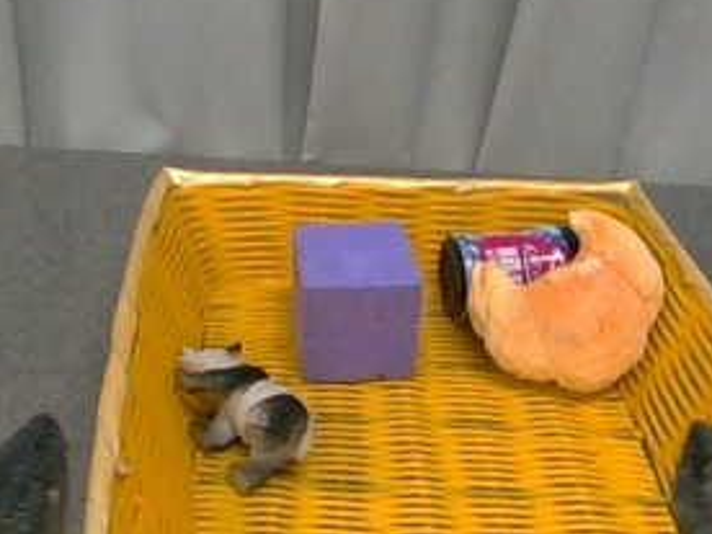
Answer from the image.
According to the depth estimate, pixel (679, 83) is 73 cm from the camera.
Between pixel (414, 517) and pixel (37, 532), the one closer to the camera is pixel (37, 532).
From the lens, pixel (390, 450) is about 49 cm away.
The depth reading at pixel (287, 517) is 45 cm.
